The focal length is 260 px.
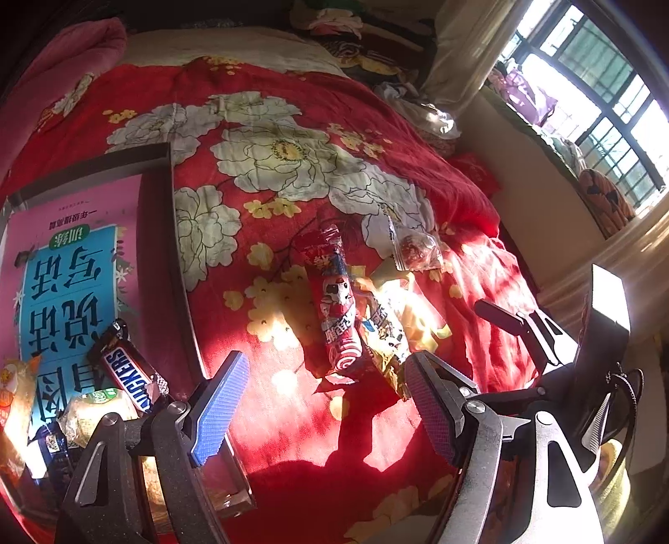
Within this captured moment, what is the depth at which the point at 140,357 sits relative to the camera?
0.402 feet

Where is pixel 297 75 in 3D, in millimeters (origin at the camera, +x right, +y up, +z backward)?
(-75, 492, -451)

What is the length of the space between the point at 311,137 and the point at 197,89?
0.251 m

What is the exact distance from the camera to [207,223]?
0.645 ft

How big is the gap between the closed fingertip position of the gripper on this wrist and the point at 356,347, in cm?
5.5

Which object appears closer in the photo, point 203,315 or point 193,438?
point 193,438

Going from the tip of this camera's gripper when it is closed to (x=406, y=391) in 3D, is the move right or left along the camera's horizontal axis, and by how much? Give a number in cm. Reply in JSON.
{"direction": "right", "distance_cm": 5.5}

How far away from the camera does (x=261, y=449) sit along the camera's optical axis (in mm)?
140

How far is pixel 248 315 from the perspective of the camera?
0.176m

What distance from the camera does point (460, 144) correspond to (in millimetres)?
1348

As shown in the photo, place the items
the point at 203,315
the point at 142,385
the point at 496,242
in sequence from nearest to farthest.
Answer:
1. the point at 142,385
2. the point at 203,315
3. the point at 496,242

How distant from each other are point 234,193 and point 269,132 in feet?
0.412

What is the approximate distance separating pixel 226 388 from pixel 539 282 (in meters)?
1.706

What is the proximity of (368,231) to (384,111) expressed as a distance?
0.393 metres

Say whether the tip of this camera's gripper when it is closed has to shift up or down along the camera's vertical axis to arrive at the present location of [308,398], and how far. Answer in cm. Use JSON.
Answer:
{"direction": "down", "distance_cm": 4.3}

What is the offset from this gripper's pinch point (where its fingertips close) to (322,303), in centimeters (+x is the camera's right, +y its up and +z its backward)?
(-0.5, 2.3, -5.3)

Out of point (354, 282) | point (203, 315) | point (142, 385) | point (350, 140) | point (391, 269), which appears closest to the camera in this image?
point (142, 385)

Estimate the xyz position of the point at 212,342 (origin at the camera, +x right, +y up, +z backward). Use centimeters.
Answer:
(-8.0, -3.8, -16.2)

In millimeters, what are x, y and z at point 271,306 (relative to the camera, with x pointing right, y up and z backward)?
(-42, -14, -183)

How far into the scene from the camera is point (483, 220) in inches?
13.62

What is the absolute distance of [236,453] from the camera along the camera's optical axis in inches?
5.24

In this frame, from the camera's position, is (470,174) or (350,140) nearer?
(350,140)

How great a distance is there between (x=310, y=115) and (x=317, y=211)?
0.236m

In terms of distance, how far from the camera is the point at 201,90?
306 mm

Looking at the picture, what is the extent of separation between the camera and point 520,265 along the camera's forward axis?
125.6 cm

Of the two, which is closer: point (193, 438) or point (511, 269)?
point (193, 438)

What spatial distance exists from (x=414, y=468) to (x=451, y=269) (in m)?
0.217
